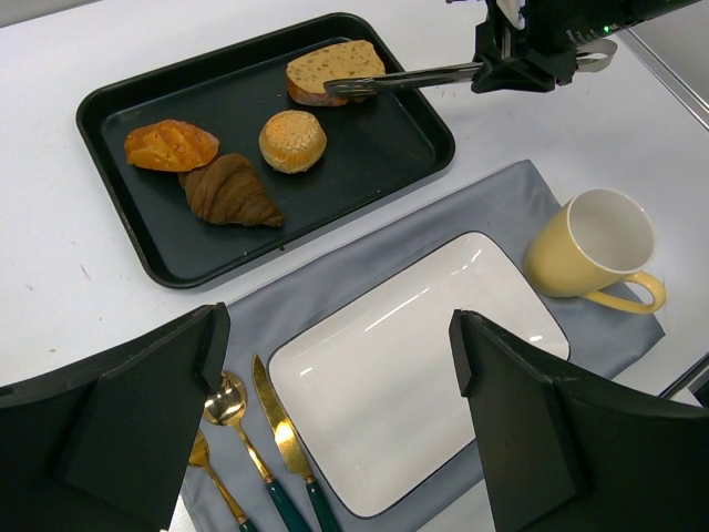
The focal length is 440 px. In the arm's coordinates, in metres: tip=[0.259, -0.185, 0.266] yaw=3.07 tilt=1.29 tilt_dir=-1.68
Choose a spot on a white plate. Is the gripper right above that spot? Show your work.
White plate: at (366, 382)
Spot straight below the gripper: (308, 398)
Gap right in the image: about 0.048 m
Gap up in the image: about 0.015 m
Image right, in the arm's axes = (cos(yaw), sin(yaw)) = (cos(3.07), sin(3.07)) = (-0.997, 0.072)
Image up, in the arm's axes = (-sin(yaw), cos(yaw)) = (-0.072, -0.997)
Move = gap right * image right + gap up * image up = 0.048 * (-0.997, 0.072) + 0.015 * (-0.072, -0.997) = (-0.049, -0.011) m
Goal = tip + move = (0.259, -0.185) + (-0.049, -0.011) = (0.210, -0.196) m
Length of the move = sqrt((-0.049)^2 + (-0.011)^2) = 0.050 m
Lined up (within 0.02 m)? 0.050 >= 0.02, so no
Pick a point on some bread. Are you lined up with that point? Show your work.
Bread: at (352, 58)
Spot straight below the gripper: (308, 398)
Gap right in the image: about 0.030 m
Gap up in the image: about 0.366 m
Image right, in the arm's axes = (cos(yaw), sin(yaw)) = (cos(3.07), sin(3.07)) = (-0.997, 0.072)
Image up, in the arm's axes = (-sin(yaw), cos(yaw)) = (-0.072, -0.997)
Move = gap right * image right + gap up * image up = 0.030 * (-0.997, 0.072) + 0.366 * (-0.072, -0.997) = (-0.056, -0.363) m
Goal = tip + move = (0.259, -0.185) + (-0.056, -0.363) = (0.203, -0.548) m
Length of the move = sqrt((-0.056)^2 + (-0.363)^2) = 0.367 m
Lined up (within 0.02 m)? 0.367 >= 0.02, so no
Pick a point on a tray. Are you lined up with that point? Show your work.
Tray: at (390, 143)
Spot straight below the gripper: (308, 398)
Gap right in the image: about 0.077 m
Gap up in the image: about 0.278 m
Image right, in the arm's axes = (cos(yaw), sin(yaw)) = (cos(3.07), sin(3.07)) = (-0.997, 0.072)
Image up, in the arm's axes = (-sin(yaw), cos(yaw)) = (-0.072, -0.997)
Move = gap right * image right + gap up * image up = 0.077 * (-0.997, 0.072) + 0.278 * (-0.072, -0.997) = (-0.097, -0.272) m
Goal = tip + move = (0.259, -0.185) + (-0.097, -0.272) = (0.162, -0.457) m
Length of the move = sqrt((-0.097)^2 + (-0.272)^2) = 0.289 m
Lined up (within 0.02 m)? 0.289 >= 0.02, so no
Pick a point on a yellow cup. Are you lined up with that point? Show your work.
Yellow cup: at (599, 243)
Spot straight below the gripper: (308, 398)
Gap right in the image: about 0.264 m
Gap up in the image: about 0.141 m
Image right, in the arm's axes = (cos(yaw), sin(yaw)) = (cos(3.07), sin(3.07)) = (-0.997, 0.072)
Image up, in the arm's axes = (-sin(yaw), cos(yaw)) = (-0.072, -0.997)
Move = gap right * image right + gap up * image up = 0.264 * (-0.997, 0.072) + 0.141 * (-0.072, -0.997) = (-0.273, -0.122) m
Goal = tip + move = (0.259, -0.185) + (-0.273, -0.122) = (-0.014, -0.307) m
Length of the move = sqrt((-0.273)^2 + (-0.122)^2) = 0.299 m
Lined up (within 0.02 m)? 0.299 >= 0.02, so no
